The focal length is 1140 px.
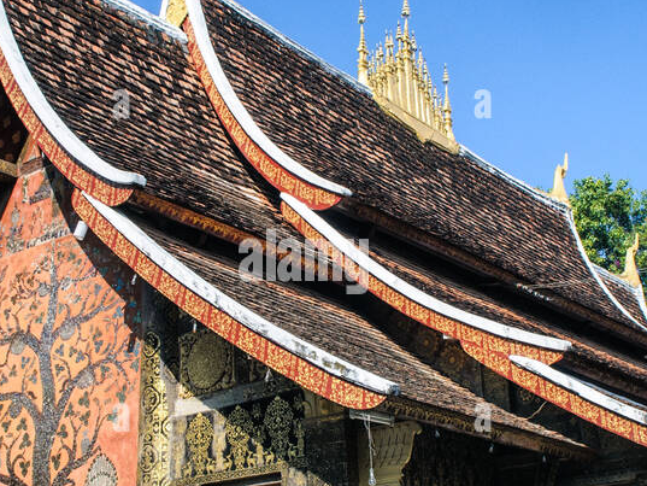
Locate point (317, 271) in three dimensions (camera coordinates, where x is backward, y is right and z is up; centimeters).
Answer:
(-972, -5, -25)

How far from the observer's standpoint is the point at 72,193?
10.1 metres

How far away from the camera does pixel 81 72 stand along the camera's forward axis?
10.2 meters

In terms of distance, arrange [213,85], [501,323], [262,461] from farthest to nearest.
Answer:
1. [213,85]
2. [501,323]
3. [262,461]

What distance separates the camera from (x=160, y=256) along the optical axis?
8.14m

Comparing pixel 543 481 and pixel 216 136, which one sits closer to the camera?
pixel 543 481

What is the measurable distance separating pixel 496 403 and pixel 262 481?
2.21m

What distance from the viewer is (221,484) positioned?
26.8 feet

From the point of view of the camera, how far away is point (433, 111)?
1509cm

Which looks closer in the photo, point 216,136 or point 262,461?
point 262,461

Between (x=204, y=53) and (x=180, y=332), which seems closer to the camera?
(x=180, y=332)

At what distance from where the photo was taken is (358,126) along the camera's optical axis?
13001 mm

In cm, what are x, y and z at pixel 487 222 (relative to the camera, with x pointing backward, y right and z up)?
(-1372, 196, 24)

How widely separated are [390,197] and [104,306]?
3309mm

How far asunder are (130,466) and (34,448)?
4.14 ft

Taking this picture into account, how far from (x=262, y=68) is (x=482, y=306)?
3769mm

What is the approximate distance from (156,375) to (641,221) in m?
19.2

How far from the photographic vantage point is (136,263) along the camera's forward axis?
8.30m

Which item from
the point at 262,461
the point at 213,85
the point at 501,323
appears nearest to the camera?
the point at 262,461

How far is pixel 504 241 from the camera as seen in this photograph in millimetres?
13477

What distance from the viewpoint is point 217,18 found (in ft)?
40.3

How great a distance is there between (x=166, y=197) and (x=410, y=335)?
2.34 meters

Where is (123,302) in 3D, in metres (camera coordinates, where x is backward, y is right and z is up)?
(-9.27, -1.64, -0.48)
